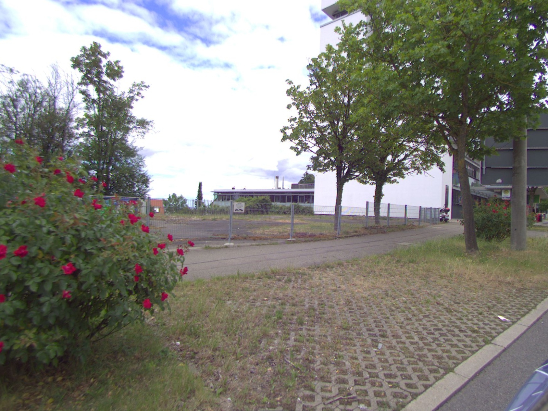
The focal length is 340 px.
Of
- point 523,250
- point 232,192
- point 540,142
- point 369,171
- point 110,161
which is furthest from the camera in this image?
point 232,192

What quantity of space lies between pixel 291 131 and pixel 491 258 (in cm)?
1029

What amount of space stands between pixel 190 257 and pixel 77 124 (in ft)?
77.8

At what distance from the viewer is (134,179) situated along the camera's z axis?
33.3 meters

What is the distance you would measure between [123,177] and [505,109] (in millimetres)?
29730

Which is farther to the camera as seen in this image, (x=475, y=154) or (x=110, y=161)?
(x=110, y=161)

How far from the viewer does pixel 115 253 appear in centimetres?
833

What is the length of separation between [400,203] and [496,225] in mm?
20007

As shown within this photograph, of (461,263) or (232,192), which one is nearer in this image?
(461,263)

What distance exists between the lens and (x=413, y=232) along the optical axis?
622 inches

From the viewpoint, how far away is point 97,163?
29.7 meters

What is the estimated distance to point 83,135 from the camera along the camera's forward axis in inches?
1033

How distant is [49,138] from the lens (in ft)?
81.7

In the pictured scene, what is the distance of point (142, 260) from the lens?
7.40 m

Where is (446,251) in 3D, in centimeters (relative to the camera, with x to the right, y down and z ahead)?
(465, 120, 916)

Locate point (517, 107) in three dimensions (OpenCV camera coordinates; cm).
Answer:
(630, -244, 878)

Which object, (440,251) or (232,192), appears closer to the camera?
(440,251)

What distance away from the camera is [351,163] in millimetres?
15504

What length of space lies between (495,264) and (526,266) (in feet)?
2.02

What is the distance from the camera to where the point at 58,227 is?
2411 mm

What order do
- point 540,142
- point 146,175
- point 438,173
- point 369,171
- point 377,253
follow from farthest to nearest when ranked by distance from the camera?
point 146,175
point 438,173
point 369,171
point 540,142
point 377,253

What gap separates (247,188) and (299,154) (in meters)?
50.4

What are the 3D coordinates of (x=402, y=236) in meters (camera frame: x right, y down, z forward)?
(5.10, 1.19, 13.48)
